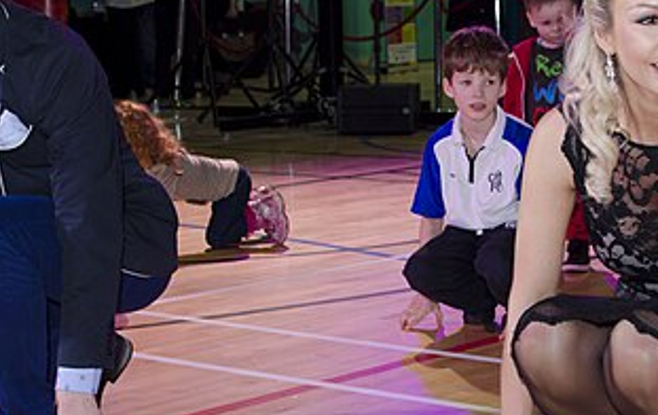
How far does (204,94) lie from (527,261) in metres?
11.6

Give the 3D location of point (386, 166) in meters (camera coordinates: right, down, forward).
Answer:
(0.29, -0.21, 9.44)

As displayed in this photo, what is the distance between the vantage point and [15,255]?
3.36 m

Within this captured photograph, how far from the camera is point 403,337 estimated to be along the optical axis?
16.3ft

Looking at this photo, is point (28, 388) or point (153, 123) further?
point (153, 123)

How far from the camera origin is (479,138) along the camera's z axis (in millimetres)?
4976

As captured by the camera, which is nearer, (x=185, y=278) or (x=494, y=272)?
(x=494, y=272)

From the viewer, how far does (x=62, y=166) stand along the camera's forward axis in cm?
326

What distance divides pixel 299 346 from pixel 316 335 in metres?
0.15

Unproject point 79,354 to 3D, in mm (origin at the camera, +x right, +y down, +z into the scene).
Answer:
(-424, 250, 3122)

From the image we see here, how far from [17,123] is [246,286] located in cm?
260

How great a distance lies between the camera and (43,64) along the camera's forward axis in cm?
329

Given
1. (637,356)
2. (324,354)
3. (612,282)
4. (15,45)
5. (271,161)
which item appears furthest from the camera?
(271,161)

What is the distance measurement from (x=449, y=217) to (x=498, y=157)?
0.76 ft

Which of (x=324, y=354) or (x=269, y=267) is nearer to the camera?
(x=324, y=354)

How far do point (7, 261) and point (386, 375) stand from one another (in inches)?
54.3

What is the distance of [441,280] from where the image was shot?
492cm

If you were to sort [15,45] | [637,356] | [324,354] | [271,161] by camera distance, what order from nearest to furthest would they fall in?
[637,356] → [15,45] → [324,354] → [271,161]

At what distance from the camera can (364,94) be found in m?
11.2

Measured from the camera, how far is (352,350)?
4805 mm

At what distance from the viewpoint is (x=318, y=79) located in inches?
490

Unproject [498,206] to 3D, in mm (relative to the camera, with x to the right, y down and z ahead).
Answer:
(459, -3, 4989)

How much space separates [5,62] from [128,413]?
1114 mm
